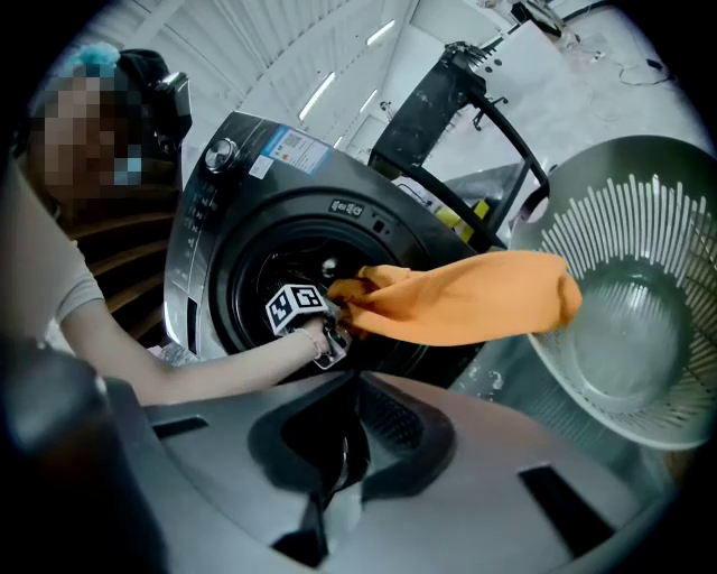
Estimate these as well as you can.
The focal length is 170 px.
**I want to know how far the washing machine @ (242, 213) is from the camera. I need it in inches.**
9.5 inches

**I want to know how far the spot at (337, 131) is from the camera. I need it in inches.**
128.0 inches

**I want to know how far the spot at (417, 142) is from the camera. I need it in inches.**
15.4 inches

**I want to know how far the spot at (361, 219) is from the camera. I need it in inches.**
11.3 inches

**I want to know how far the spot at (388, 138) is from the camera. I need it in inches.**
15.2 inches

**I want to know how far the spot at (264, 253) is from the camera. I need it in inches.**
11.2 inches

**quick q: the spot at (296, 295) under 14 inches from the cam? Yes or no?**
yes

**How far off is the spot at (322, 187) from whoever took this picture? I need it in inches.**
9.9 inches

